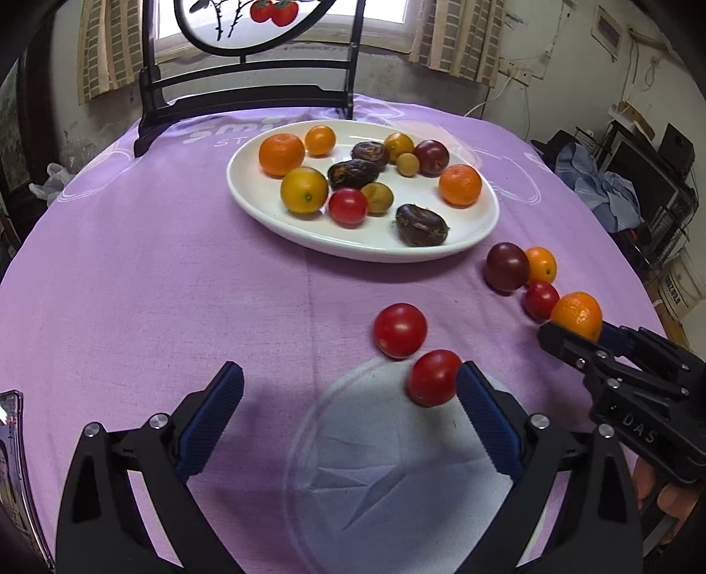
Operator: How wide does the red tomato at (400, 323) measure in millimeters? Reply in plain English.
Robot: The red tomato at (400, 323) measures 30 mm across.
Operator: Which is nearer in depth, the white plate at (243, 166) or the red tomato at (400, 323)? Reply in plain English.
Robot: Looking at the white plate at (243, 166) and the red tomato at (400, 323), the camera sits closer to the red tomato.
